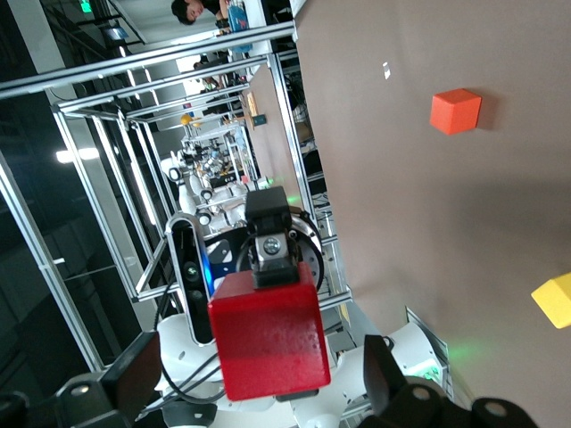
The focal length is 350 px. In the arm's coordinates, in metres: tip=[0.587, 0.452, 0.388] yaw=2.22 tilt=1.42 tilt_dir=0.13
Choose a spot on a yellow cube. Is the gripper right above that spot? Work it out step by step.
Yellow cube: pixel (555, 300)
Going straight down, the gripper lands: right of the image
Error right in the image ≈ 0.044 m, ignoring height (the point only appears left of the landing spot because of the viewpoint)
Error up in the image ≈ -0.248 m
Image right, in the arm's axes = (cos(yaw), sin(yaw)) = (cos(2.22), sin(2.22)) = (-0.605, 0.797)
Image up, in the arm's axes = (-sin(yaw), cos(yaw)) = (-0.797, -0.605)
Move = error right × image right + error up × image up = 0.044 × (-0.605, 0.797) + (-0.248) × (-0.797, -0.605) = (0.171, 0.185) m
Target = tip + move = (0.587, 0.452) + (0.171, 0.185) = (0.758, 0.637) m
Length of the move = √(0.171² + 0.185²) = 0.252 m
Lined up (within 0.02 m)? 0.252 ≥ 0.02, so no
